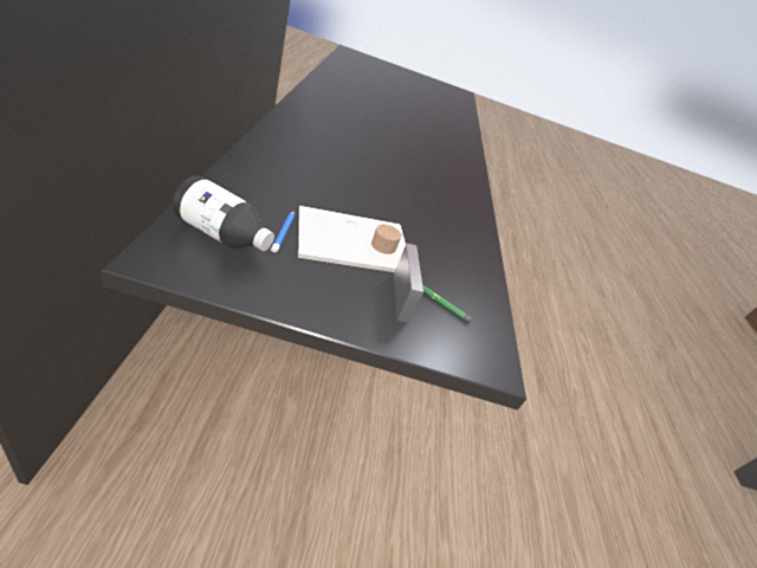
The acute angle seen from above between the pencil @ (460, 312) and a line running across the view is 35°.
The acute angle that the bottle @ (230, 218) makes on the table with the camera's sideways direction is 27°.
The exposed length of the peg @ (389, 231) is 3.0 cm.
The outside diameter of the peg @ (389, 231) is 4.6 cm.
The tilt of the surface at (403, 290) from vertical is 1°.
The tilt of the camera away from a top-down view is 52°.
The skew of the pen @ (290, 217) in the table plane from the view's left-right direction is 84°.
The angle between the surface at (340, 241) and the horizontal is 0°.
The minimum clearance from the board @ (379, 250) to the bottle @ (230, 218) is 4.7 cm.
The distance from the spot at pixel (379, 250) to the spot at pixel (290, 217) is 15.9 cm.
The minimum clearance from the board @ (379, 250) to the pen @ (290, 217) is 0.8 cm.
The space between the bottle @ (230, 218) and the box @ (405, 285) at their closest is 19.6 cm.
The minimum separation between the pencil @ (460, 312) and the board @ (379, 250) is 1.7 cm.
